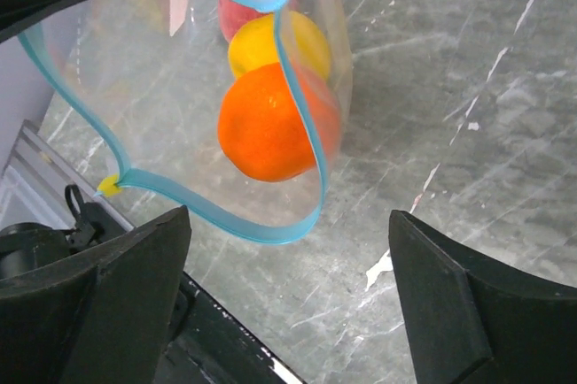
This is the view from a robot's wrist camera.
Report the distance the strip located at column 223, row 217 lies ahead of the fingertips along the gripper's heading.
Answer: about 3.8 cm
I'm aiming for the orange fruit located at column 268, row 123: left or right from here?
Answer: left
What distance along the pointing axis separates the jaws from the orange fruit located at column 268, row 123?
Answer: about 7.2 cm
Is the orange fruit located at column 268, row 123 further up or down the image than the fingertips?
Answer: up
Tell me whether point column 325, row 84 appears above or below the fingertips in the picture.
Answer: above
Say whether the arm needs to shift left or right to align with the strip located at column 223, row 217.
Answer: left
